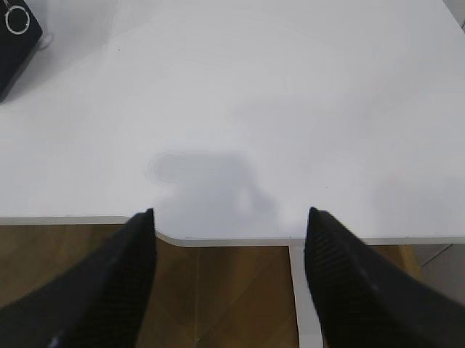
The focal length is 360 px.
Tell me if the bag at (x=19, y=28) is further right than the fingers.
No

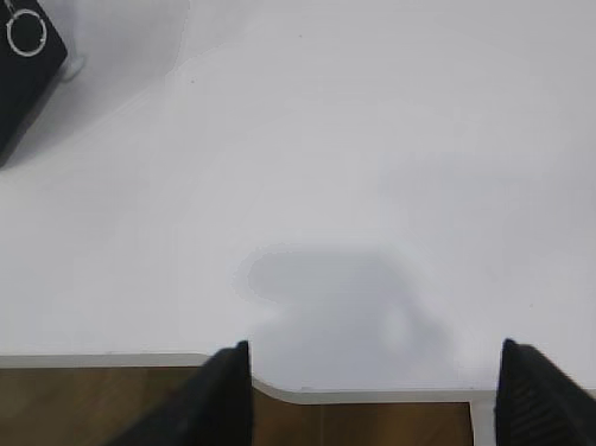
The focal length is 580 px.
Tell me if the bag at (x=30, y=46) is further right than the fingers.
No

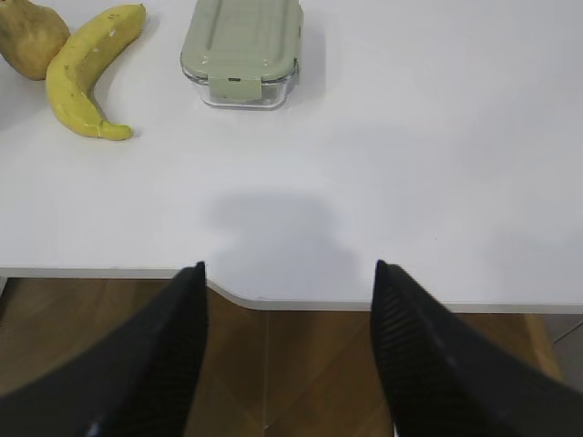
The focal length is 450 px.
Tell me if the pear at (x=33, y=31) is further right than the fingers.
No

